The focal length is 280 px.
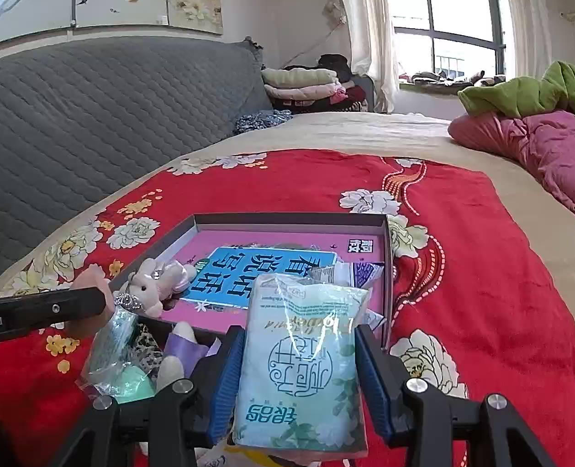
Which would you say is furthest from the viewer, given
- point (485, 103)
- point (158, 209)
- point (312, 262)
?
point (485, 103)

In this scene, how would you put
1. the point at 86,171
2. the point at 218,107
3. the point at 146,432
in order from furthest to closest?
the point at 218,107 → the point at 86,171 → the point at 146,432

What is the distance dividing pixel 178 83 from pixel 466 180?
1.112m

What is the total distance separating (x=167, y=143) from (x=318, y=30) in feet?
7.333

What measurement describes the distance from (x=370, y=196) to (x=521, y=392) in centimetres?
38.4

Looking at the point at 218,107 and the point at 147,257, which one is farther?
the point at 218,107

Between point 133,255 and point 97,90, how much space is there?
2.205 ft

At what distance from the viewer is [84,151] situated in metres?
0.639

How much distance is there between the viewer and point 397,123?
1283 millimetres

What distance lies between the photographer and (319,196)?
0.491 metres

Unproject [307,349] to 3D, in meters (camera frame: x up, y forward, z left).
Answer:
(-0.044, 0.100, -0.007)

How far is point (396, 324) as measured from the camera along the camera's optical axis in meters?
0.221

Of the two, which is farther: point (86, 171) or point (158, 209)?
point (86, 171)

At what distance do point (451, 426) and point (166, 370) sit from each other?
159 mm

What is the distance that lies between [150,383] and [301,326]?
14.3cm

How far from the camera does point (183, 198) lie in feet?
1.874

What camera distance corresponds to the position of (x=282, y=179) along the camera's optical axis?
583 mm

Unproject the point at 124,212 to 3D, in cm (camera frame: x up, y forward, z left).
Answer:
(5.3, 54.3, 35.8)

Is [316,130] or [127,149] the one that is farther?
[316,130]

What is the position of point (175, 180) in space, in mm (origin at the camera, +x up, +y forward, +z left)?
(139, 669, 285)

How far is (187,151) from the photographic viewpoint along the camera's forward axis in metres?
1.074

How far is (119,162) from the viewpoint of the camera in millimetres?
766

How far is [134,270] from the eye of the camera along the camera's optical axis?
0.327 metres
